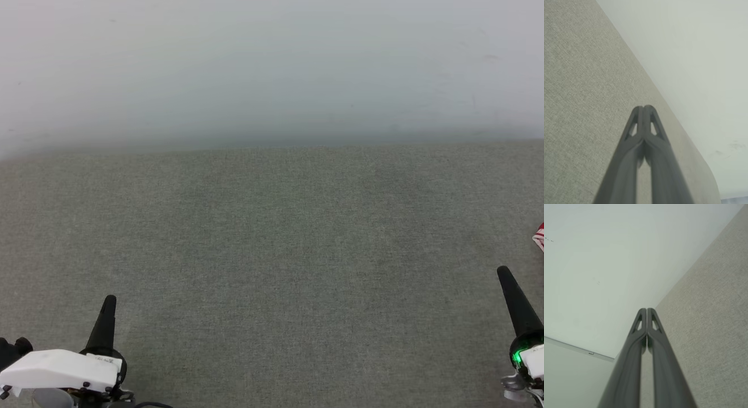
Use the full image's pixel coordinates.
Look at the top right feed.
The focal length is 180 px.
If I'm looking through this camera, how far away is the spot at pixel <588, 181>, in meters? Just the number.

0.197

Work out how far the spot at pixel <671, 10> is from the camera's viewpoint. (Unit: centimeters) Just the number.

53.4

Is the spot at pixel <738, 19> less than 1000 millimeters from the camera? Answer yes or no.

yes

